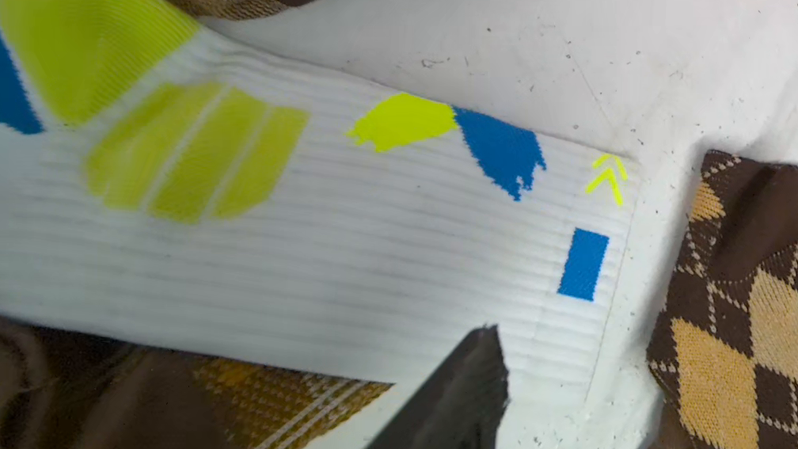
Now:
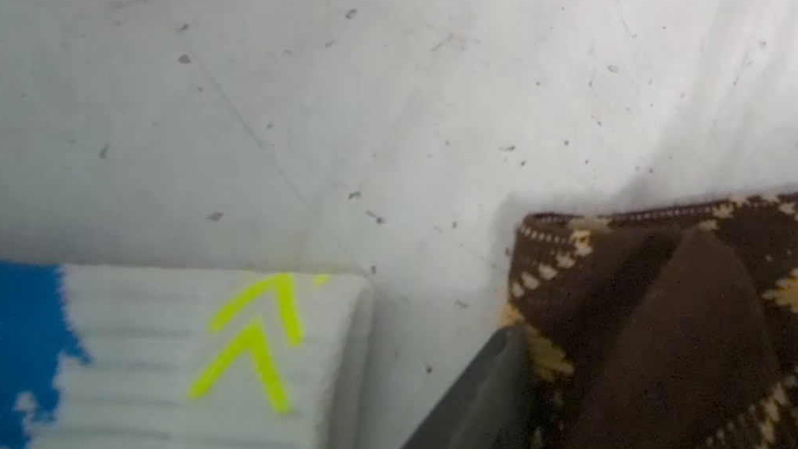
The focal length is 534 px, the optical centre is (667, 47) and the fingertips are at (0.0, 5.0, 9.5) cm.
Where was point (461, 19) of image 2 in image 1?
[682, 65]
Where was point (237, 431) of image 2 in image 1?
[598, 212]
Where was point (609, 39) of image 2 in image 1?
[741, 87]
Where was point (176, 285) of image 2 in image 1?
[575, 148]
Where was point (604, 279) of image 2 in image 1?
[744, 177]
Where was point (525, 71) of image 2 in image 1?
[706, 93]
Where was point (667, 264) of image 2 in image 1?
[772, 179]
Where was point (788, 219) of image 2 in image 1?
out of view
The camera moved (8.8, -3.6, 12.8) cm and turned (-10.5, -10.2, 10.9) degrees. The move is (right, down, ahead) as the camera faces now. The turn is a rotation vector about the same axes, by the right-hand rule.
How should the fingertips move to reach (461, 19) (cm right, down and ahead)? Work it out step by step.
In image 1: (682, 65)
Lens distortion: small
With the camera's turn undone = (682, 65) rotated by (10.5, 10.2, -10.9) degrees = (773, -46)
Shift in x = 773 − 461 = 312 px
Pixels from centre = 773 − 667 = 106 px
Depth = (focal length × move right − pixels from centre × move ahead) ÷ shift = (534 × 8.8 − 106 × 12.8) ÷ 312 = (4699.2 − 1356.8) ÷ 312 = 3342.4 ÷ 312 = 10.7 cm
Right of the camera = (x − centre x) × depth ÷ focal length = (461 − 667) × 10.7 ÷ 534 = -4.1 cm
Down from the camera = (y − centre y) × depth ÷ focal length = (19 − 47) × 10.7 ÷ 534 = -0.6 cm
From the fingertips = (right, down, depth) − fingertips = (-4.1, -0.6, 10.7) − (0.0, 5.0, 9.5) = (-4.1, -5.6, 1.2) cm
Between the fingers? no
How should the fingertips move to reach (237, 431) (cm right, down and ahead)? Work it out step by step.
In image 1: (598, 212)
Lens distortion: small
With the camera's turn undone = (598, 212) rotated by (10.5, 10.2, -10.9) degrees = (716, 110)
Shift in x = 716 − 237 = 479 px
Pixels from centre = 716 − 667 = 49 px
Depth = (focal length × move right − pixels from centre × move ahead) ÷ shift = (534 × 8.8 − 49 × 12.8) ÷ 479 = (4699.2 − 627.2) ÷ 479 = 4072 ÷ 479 = 8.5 cm
Right of the camera ≈ -6.9 cm
Down from the camera ≈ 5.7 cm
From the fingertips = (right, down, depth) − fingertips = (-6.9, 5.7, 8.5) − (0.0, 5.0, 9.5) = (-6.9, 0.7, -1.0) cm
Between the fingers? no
